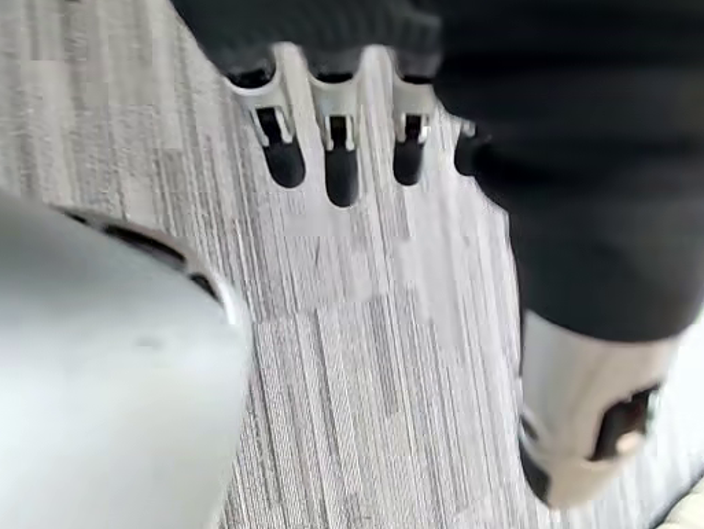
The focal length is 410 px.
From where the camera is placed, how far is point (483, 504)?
2.832ft

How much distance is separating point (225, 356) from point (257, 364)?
1.709 feet

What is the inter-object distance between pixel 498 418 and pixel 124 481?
938 millimetres

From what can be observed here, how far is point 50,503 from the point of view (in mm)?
82

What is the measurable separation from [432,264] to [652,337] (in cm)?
76.2

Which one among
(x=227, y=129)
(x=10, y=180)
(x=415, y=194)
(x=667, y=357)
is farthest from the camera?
(x=415, y=194)

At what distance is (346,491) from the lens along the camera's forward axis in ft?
2.279

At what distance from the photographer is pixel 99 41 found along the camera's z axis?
527mm

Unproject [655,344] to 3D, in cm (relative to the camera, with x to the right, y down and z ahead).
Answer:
(4.8, 1.3, 6.3)

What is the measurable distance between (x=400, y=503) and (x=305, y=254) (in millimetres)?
488

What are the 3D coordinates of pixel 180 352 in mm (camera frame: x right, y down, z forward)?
(-43, 22, 107)

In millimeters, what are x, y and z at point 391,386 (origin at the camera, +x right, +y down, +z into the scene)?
(73, 223, 754)

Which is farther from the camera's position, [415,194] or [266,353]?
[415,194]

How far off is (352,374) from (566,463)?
0.642 meters

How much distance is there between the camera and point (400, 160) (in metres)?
0.179

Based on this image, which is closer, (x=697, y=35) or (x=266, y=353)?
(x=697, y=35)

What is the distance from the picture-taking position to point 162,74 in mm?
561

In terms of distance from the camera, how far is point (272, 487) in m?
0.625

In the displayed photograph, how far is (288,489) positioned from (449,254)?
20.08 inches

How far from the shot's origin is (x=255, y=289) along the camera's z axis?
62.0 centimetres

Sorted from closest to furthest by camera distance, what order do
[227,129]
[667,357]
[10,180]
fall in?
[667,357] → [10,180] → [227,129]

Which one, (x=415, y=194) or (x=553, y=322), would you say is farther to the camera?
(x=415, y=194)

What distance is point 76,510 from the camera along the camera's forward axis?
3.40 inches
